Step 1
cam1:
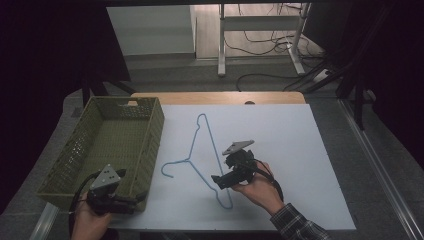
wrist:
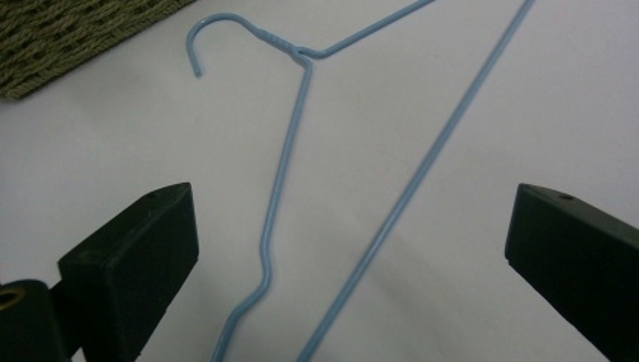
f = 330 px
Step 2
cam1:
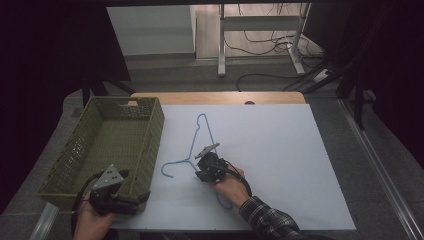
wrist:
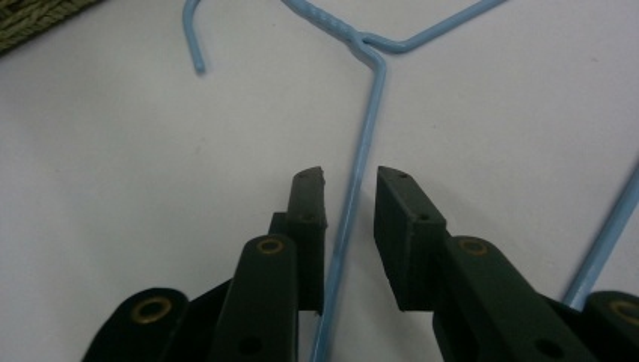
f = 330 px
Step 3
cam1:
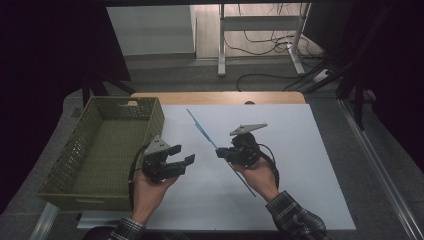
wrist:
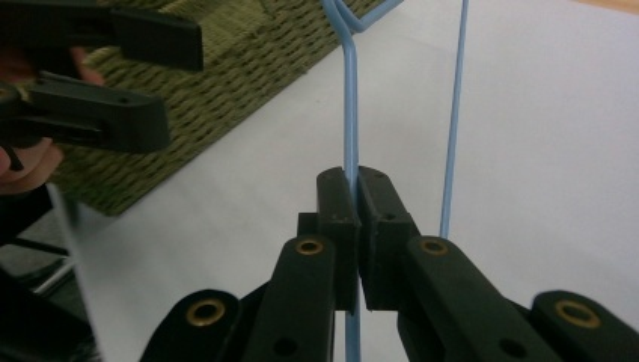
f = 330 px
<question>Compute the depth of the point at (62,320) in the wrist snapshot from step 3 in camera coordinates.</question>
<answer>The point at (62,320) in the wrist snapshot from step 3 sits about 40.9 cm away.</answer>
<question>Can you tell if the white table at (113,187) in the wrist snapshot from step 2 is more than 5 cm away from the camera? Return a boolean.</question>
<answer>true</answer>
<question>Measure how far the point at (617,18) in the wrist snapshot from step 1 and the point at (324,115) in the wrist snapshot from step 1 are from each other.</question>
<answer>21.2 cm</answer>
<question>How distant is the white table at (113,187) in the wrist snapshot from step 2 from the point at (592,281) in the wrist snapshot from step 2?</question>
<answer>About 17.8 cm, straight-line.</answer>
